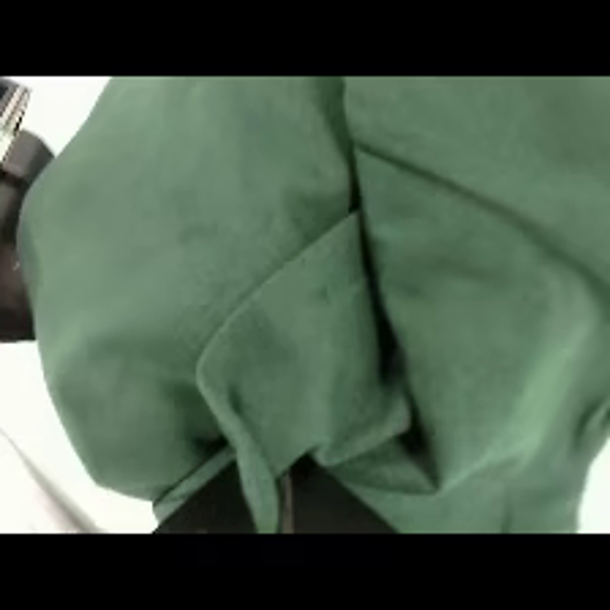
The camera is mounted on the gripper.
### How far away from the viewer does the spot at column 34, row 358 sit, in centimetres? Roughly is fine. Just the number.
35

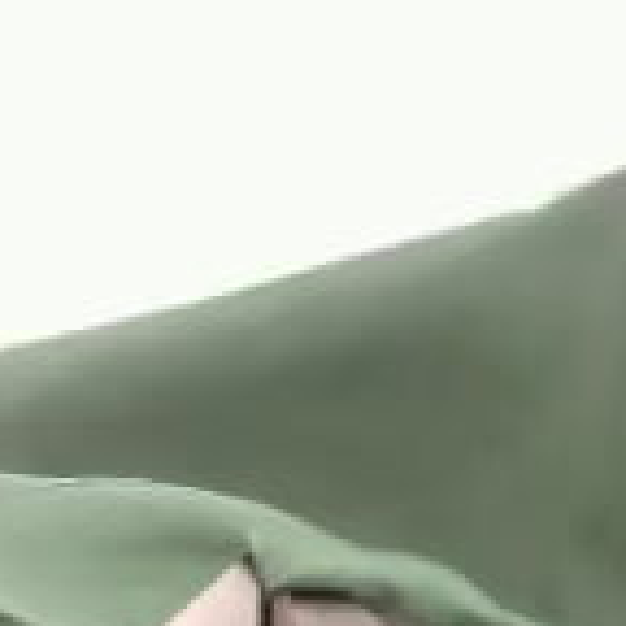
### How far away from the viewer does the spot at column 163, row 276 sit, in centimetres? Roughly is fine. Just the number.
37

